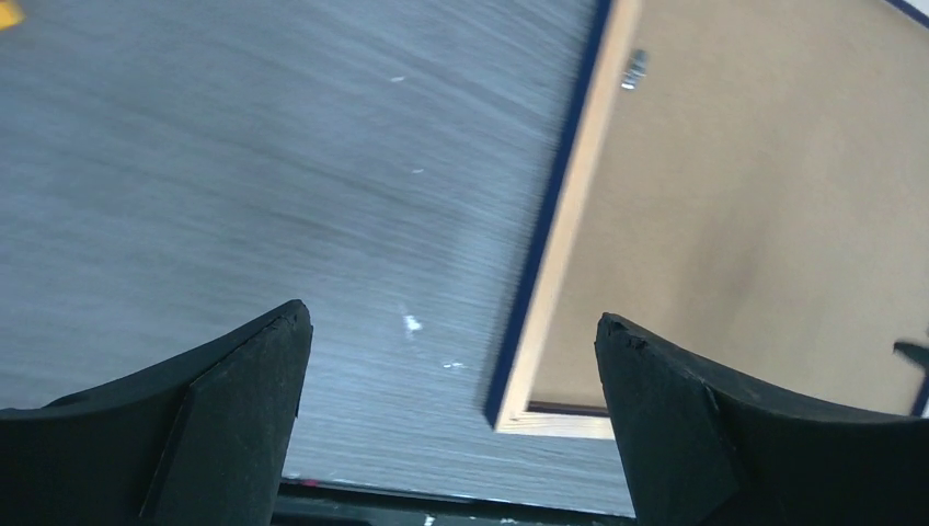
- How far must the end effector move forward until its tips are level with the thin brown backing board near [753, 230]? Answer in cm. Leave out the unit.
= 14.3
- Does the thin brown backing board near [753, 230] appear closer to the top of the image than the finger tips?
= yes
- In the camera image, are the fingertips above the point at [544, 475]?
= yes
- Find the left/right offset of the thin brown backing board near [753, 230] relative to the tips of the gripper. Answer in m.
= right: 0.202
